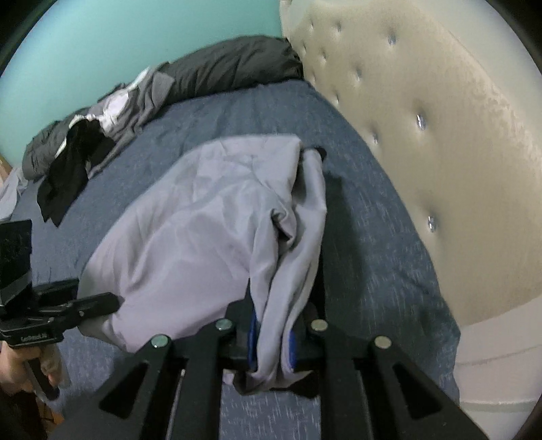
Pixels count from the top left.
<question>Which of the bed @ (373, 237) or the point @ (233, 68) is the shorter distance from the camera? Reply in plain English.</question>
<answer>It's the bed.</answer>
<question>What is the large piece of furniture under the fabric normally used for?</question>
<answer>It is normally used for sleeping or resting.</answer>
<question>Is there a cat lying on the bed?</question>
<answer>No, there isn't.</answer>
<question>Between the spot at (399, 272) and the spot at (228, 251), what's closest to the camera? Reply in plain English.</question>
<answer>The spot at (228, 251) is nearer the lens.</answer>
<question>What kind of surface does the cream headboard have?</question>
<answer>Padded and tufted, with shiny buttons</answer>
